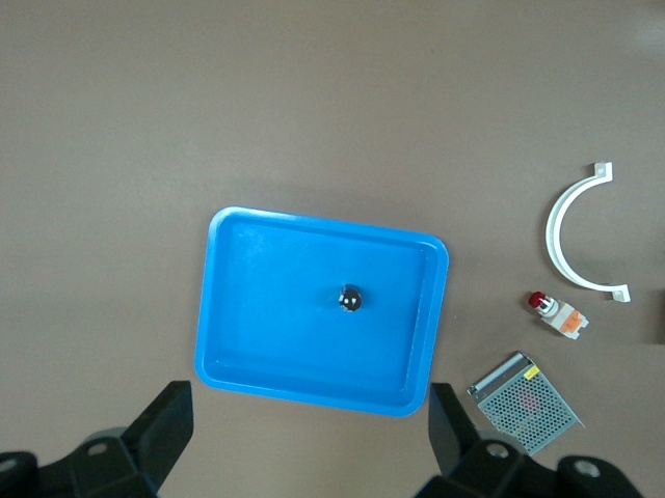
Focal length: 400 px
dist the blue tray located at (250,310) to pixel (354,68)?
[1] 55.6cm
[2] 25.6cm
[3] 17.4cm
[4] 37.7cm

4

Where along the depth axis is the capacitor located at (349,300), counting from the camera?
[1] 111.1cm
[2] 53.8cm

2

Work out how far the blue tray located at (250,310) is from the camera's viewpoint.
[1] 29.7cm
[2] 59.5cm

2

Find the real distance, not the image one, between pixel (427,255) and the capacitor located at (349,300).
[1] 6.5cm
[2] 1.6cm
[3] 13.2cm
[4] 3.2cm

3

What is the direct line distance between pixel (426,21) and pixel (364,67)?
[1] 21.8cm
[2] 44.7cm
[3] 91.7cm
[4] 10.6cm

4

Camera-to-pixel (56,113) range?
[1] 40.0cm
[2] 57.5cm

2

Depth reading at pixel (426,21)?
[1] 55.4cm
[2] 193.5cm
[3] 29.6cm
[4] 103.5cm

1

